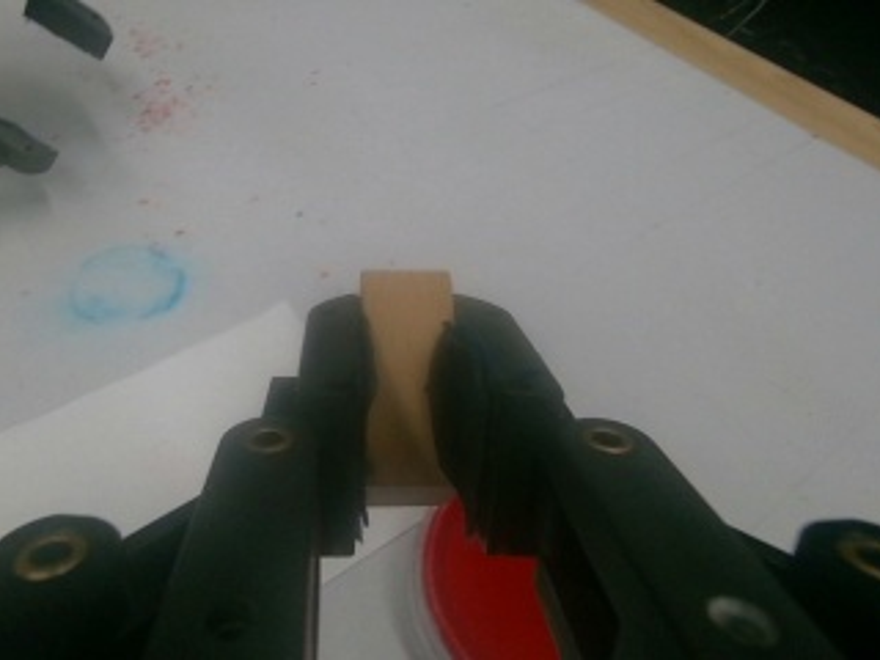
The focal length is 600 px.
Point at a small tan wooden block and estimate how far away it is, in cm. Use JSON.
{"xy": [408, 298], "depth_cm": 10.2}
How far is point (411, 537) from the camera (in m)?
0.198
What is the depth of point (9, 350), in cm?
23.5
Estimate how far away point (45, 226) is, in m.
0.278
